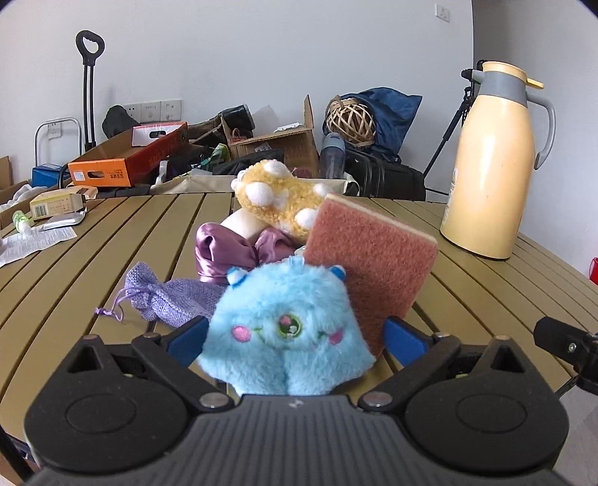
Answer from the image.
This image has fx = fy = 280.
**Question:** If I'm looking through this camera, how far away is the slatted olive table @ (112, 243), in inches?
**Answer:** Approximately 12.7 inches.

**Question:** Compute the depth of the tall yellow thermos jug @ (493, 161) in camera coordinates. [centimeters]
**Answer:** Approximately 31.6 centimeters.

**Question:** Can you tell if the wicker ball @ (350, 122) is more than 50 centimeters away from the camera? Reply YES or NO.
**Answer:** YES.

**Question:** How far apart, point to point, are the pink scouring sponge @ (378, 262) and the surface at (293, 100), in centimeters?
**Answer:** Approximately 104.1 centimeters.

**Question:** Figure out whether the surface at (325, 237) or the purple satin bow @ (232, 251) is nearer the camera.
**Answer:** The surface at (325, 237).

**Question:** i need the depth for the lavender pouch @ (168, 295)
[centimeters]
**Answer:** Approximately 18.0 centimeters.

